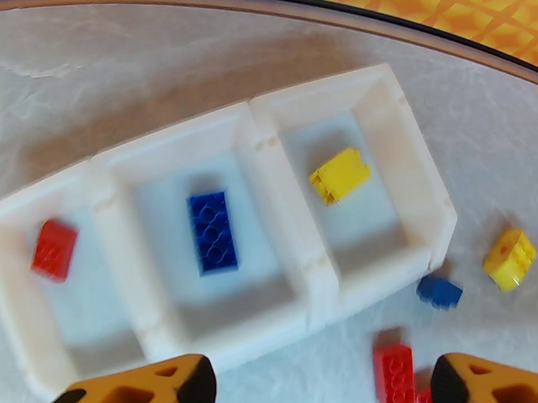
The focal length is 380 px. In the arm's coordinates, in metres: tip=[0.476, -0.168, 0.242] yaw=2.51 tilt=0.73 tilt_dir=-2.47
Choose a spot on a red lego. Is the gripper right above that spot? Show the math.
Red lego: pixel (55, 243)
Spot straight below the gripper: (232, 292)
Gap right in the image: about -0.159 m
Gap up in the image: about 0.031 m
Image right, in the arm's axes = (cos(yaw), sin(yaw)) = (cos(2.51), sin(2.51)) = (-0.807, 0.590)
Image up, in the arm's axes = (-sin(yaw), cos(yaw)) = (-0.590, -0.807)
Move = gap right * image right + gap up * image up = -0.159 * (-0.807, 0.590) + 0.031 * (-0.590, -0.807) = (0.110, -0.119) m
Goal = tip + move = (0.476, -0.168) + (0.110, -0.119) = (0.586, -0.287) m
Length of the move = sqrt(0.110^2 + (-0.119)^2) = 0.162 m
Lined up (within 0.02 m)? 0.162 >= 0.02, so no
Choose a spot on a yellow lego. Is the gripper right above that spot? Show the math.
Yellow lego: pixel (344, 173)
Spot straight below the gripper: (232, 292)
Gap right in the image: about 0.088 m
Gap up in the image: about 0.099 m
Image right, in the arm's axes = (cos(yaw), sin(yaw)) = (cos(2.51), sin(2.51)) = (-0.807, 0.590)
Image up, in the arm's axes = (-sin(yaw), cos(yaw)) = (-0.590, -0.807)
Move = gap right * image right + gap up * image up = 0.088 * (-0.807, 0.590) + 0.099 * (-0.590, -0.807) = (-0.129, -0.028) m
Goal = tip + move = (0.476, -0.168) + (-0.129, -0.028) = (0.347, -0.196) m
Length of the move = sqrt((-0.129)^2 + (-0.028)^2) = 0.132 m
Lined up (within 0.02 m)? 0.132 >= 0.02, so no
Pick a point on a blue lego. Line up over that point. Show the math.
Blue lego: pixel (209, 211)
Spot straight below the gripper: (232, 292)
Gap right in the image: about -0.022 m
Gap up in the image: about 0.066 m
Image right, in the arm's axes = (cos(yaw), sin(yaw)) = (cos(2.51), sin(2.51)) = (-0.807, 0.590)
Image up, in the arm's axes = (-sin(yaw), cos(yaw)) = (-0.590, -0.807)
Move = gap right * image right + gap up * image up = -0.022 * (-0.807, 0.590) + 0.066 * (-0.590, -0.807) = (-0.021, -0.066) m
Goal = tip + move = (0.476, -0.168) + (-0.021, -0.066) = (0.455, -0.234) m
Length of the move = sqrt((-0.021)^2 + (-0.066)^2) = 0.069 m
Lined up before the move (within 0.02 m)? 0.069 >= 0.02, so no
